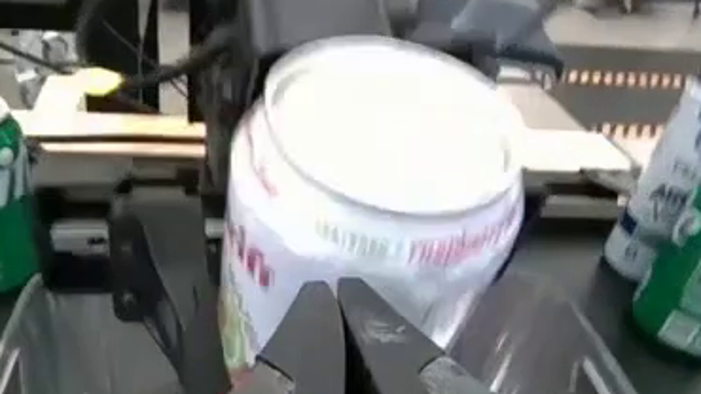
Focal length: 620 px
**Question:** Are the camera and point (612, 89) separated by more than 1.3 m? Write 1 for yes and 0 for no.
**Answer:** 1

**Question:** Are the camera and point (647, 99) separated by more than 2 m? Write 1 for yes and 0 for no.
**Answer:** 1

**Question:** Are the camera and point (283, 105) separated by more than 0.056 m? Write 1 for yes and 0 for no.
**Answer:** 1

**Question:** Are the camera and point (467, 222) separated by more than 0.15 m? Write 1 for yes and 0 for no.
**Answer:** 0

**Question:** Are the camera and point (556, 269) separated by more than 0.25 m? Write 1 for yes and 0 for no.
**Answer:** 1

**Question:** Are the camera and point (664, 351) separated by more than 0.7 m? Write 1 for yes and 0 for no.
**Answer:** 0

